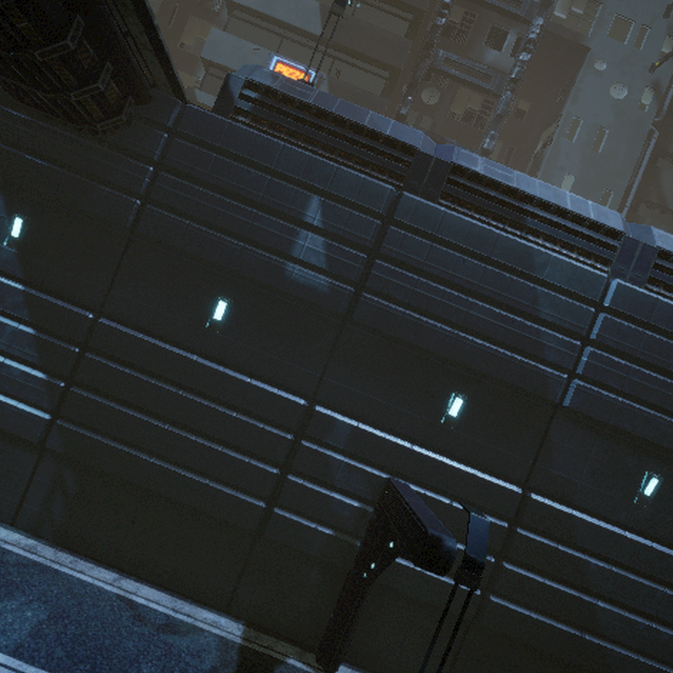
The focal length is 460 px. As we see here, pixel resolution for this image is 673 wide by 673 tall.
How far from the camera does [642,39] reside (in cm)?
2683

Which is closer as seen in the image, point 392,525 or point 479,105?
point 392,525

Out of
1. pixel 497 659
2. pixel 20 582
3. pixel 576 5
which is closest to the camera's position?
pixel 20 582

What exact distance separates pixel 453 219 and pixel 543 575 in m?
9.58

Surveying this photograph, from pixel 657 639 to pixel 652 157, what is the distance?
26989 mm

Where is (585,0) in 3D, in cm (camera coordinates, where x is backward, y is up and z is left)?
(-2653, 1812, -1327)

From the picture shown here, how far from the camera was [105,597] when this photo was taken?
10.1m

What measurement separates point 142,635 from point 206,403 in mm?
5265

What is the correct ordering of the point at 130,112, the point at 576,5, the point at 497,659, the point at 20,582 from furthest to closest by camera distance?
the point at 576,5, the point at 497,659, the point at 130,112, the point at 20,582

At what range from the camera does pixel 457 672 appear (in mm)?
12068

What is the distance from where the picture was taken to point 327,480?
38.3ft

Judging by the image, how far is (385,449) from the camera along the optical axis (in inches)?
466

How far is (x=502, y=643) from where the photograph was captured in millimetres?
12201

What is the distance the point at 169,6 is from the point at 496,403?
24522 mm

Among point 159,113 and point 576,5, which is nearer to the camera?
point 159,113

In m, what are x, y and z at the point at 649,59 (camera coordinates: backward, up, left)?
(-26.67, 14.89, -16.68)

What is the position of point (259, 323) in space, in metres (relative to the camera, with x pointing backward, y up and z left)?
(-11.84, 0.33, 2.06)

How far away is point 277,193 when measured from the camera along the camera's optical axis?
1179 centimetres

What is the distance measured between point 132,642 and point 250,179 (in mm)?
11034

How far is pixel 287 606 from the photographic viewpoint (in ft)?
38.3

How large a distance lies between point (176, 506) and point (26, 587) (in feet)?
11.7

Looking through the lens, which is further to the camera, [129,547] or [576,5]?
[576,5]

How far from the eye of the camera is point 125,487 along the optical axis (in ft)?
37.2
